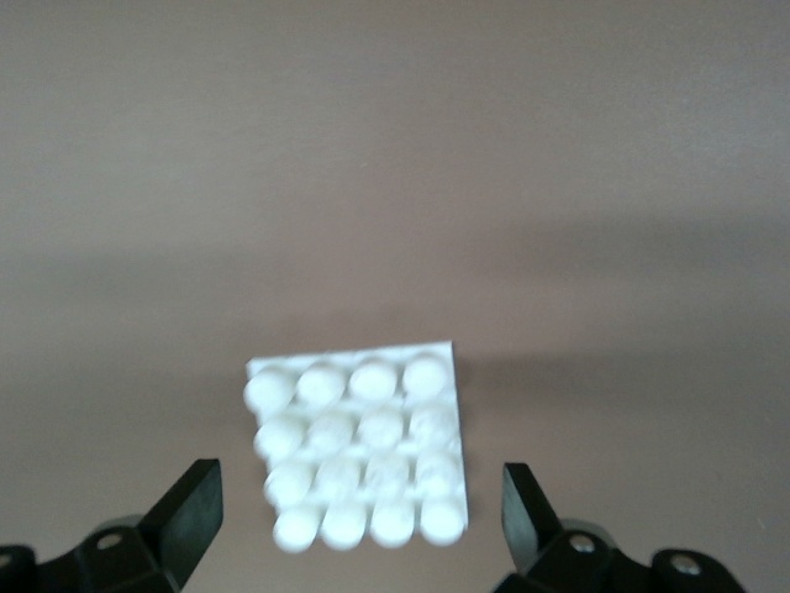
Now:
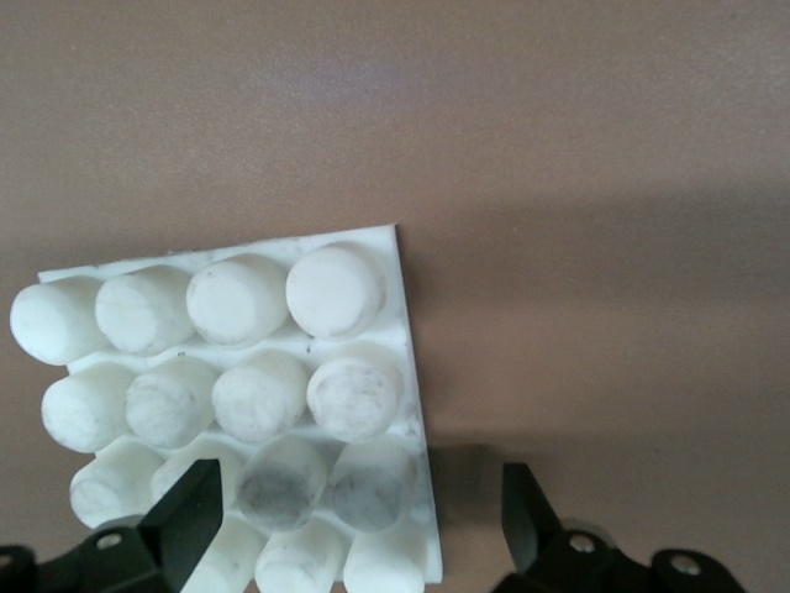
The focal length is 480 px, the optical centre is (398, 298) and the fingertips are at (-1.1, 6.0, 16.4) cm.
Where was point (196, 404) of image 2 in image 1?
[348, 433]
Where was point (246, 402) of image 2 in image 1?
[379, 432]
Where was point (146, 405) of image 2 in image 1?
[325, 433]
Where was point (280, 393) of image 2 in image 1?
[395, 427]
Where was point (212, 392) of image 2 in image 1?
[360, 427]
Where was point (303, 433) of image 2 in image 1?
[404, 447]
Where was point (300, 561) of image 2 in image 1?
[399, 513]
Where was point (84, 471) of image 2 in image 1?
[280, 468]
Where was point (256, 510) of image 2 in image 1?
[379, 487]
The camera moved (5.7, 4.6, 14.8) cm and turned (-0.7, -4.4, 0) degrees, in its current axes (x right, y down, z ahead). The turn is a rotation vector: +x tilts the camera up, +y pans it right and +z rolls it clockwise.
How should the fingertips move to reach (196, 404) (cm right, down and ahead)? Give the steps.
Match in image 1: (348, 433)
Lens distortion: small
Corrected for the turn = (348, 433) rotated by (0.7, 4.4, 0) degrees = (385, 426)
Shift in x = 385 - 196 = 189 px
Pixels from centre = 385 - 398 = -13 px
Depth = (focal length × move right - pixels from centre × move ahead) / shift = (480 × 5.7 - (-13) × 14.8) / 189 = (2736 - (-192.4)) / 189 = 2928.4 / 189 = 15.5 cm
Right of the camera = (x - centre x) × depth / focal length = (196 - 398) × 15.5 / 480 = -6.5 cm
Down from the camera = (y - centre y) × depth / focal length = (404 - 298) × 15.5 / 480 = 3.4 cm
From the fingertips = (right, down, depth) - fingertips = (-6.5, 3.4, 15.5) - (-1.1, 6.0, 16.4) = (-5.4, -2.6, -0.9) cm
Would closing now pinch that exact spot? no
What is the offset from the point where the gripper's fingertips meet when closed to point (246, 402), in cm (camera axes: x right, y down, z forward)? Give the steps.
Match in image 1: (379, 432)
Lens distortion: small
Corrected for the turn = (379, 432) rotated by (0.7, 4.4, 0) degrees = (416, 426)
Shift in x = 416 - 246 = 170 px
Pixels from centre = 416 - 398 = 18 px
Depth = (focal length × move right - pixels from centre × move ahead) / shift = (480 × 5.7 - 18 × 14.8) / 170 = (2736 - 266.4) / 170 = 2469.6 / 170 = 14.5 cm
Right of the camera = (x - centre x) × depth / focal length = (246 - 398) × 14.5 / 480 = -4.6 cm
Down from the camera = (y - centre y) × depth / focal length = (402 - 298) × 14.5 / 480 = 3.1 cm
From the fingertips = (right, down, depth) - fingertips = (-4.6, 3.1, 14.5) - (-1.1, 6.0, 16.4) = (-3.5, -2.9, -1.9) cm
Would closing now pinch that exact spot? no
